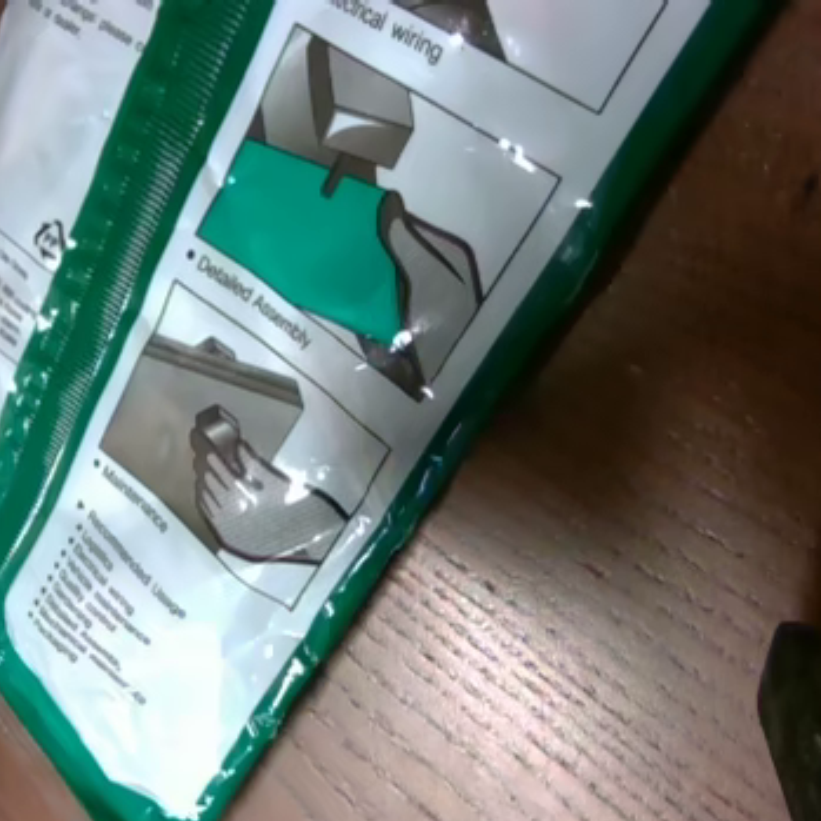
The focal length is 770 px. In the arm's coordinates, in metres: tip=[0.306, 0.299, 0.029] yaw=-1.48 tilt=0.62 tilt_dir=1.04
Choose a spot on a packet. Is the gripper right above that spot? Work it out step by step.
Packet: pixel (297, 191)
Where the gripper would land: (479, 611)
Offset right in the image ≈ -0.027 m
Offset up in the image ≈ 0.070 m
Image right, in the arm's axes = (cos(yaw), sin(yaw)) = (cos(-1.48), sin(-1.48)) = (0.091, -0.996)
Image up, in the arm's axes = (-sin(yaw), cos(yaw)) = (0.996, 0.091)
Move = offset right * image right + offset up * image up = -0.027 * (0.091, -0.996) + 0.070 * (0.996, 0.091) = (0.067, 0.033) m
Target = tip + move = (0.306, 0.299) + (0.067, 0.033) = (0.373, 0.332) m
Distance to move = sqrt(0.067^2 + 0.033^2) = 0.075 m
Lined up (within 0.02 m)? 0.075 >= 0.02, so no
